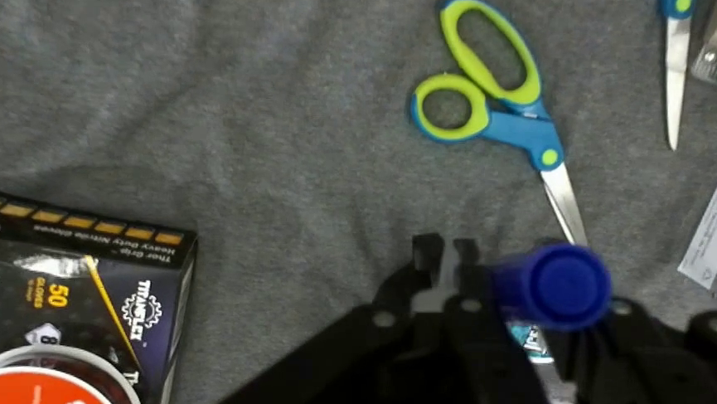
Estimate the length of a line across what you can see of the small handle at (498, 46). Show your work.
Actual size: about 4.1 cm
Opposite edges: (462, 69), (519, 34)
Size in the image = sqrt((519 - 462)^2 + (69 - 34)^2) = 67 px
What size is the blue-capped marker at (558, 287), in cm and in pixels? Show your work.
Actual size: about 2.5 cm
Opposite edges: (494, 295), (611, 282)
Size in the image = sqrt((611 - 494)^2 + (295 - 282)^2) = 118 px
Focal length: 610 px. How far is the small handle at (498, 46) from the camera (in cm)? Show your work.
Distance = focal length * actual size / size in the image = 610 * 4.1 / 67 = 37.3 cm
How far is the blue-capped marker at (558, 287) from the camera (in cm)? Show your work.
Distance = focal length * actual size / size in the image = 610 * 2.5 / 118 = 12.9 cm
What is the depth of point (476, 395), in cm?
9.2
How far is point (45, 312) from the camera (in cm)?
33.0
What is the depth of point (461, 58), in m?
0.371
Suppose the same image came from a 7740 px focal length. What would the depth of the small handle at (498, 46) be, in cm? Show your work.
Distance = focal length * actual size / size in the image = 7740 * 4.1 / 67 = 473.6 cm
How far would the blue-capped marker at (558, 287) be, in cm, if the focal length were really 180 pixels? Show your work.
Distance = focal length * actual size / size in the image = 180 * 2.5 / 118 = 3.8 cm
